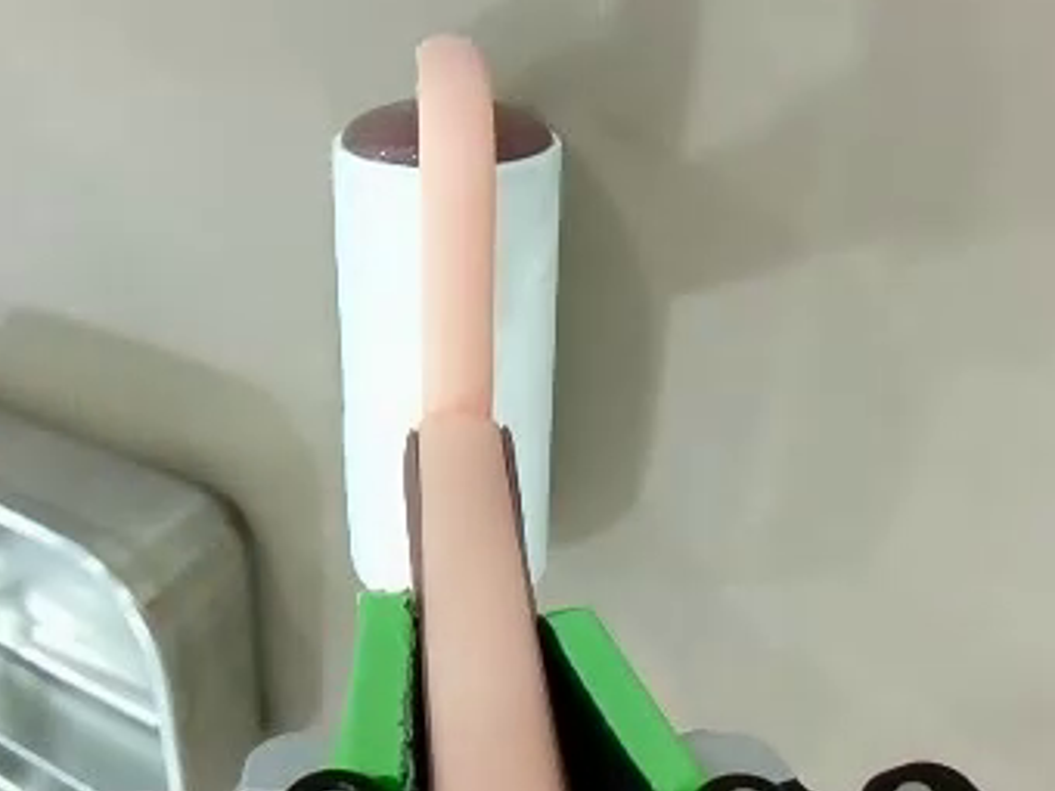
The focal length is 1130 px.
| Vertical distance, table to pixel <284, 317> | 0 millimeters |
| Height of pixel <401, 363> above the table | 62 millimeters |
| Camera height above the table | 218 millimeters |
